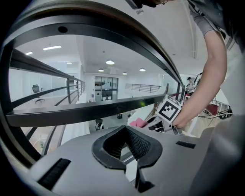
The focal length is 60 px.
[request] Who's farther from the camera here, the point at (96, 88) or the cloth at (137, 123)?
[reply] the point at (96, 88)
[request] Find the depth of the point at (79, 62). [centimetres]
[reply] 310.5 cm
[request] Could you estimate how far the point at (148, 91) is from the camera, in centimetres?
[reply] 634.0 cm
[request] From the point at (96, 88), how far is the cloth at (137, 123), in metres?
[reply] 8.256 m
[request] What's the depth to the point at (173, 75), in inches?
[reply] 15.4 in
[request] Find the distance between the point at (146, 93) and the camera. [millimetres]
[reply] 6530 mm
